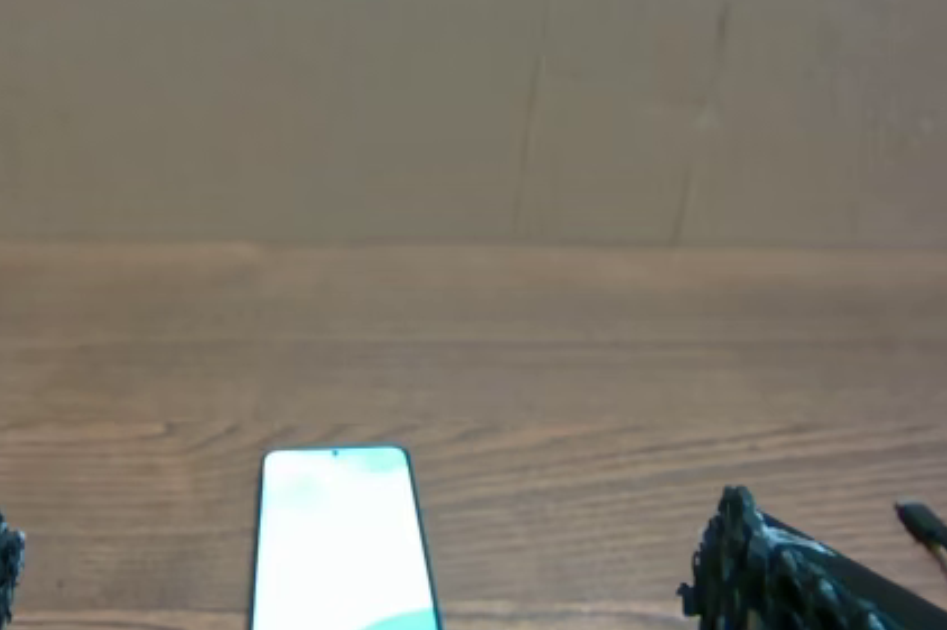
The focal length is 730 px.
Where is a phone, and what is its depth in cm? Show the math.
Pixel: (346, 561)
Opposite edges: (254, 564), (427, 564)
Apparent span = 427 - 254 = 173 px
Real span: about 7.4 cm
Depth = focal length * real span / apparent span = 730 * 7.4 / 173 = 31.2 cm
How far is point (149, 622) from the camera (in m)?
0.294
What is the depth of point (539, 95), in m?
0.591
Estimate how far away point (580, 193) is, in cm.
62.8
